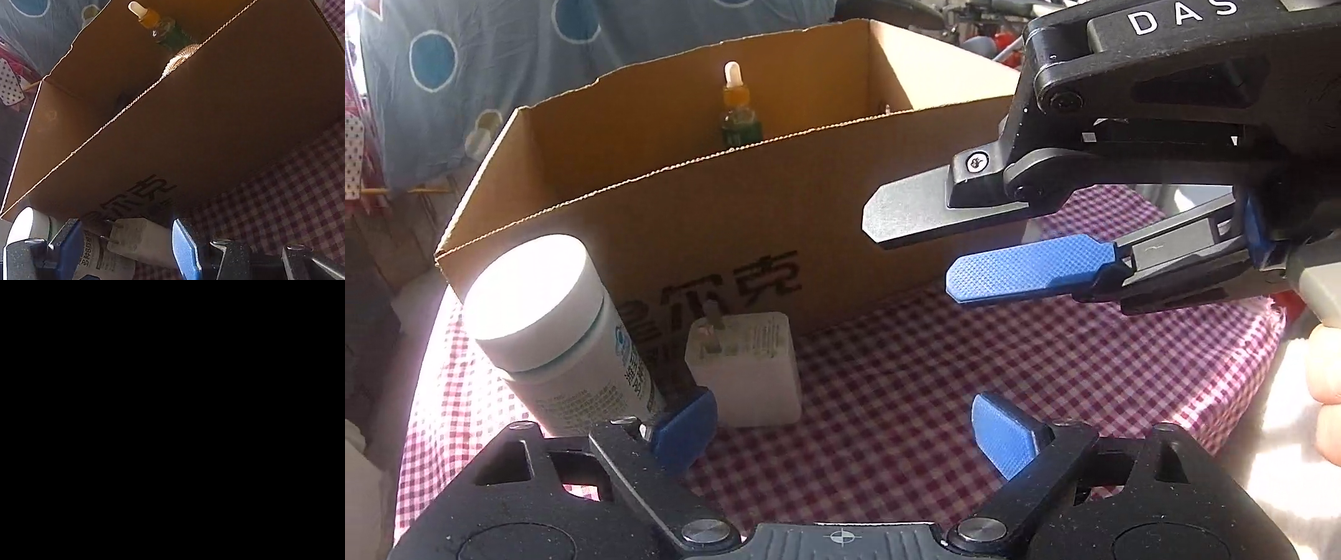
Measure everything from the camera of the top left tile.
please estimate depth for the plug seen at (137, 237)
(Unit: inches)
8.9

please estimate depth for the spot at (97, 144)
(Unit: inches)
8.0

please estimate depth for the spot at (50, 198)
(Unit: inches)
9.8

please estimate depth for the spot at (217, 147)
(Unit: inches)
8.5

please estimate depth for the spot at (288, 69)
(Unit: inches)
6.8

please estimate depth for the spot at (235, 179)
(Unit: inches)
9.5

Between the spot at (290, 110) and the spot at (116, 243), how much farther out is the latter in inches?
1.8

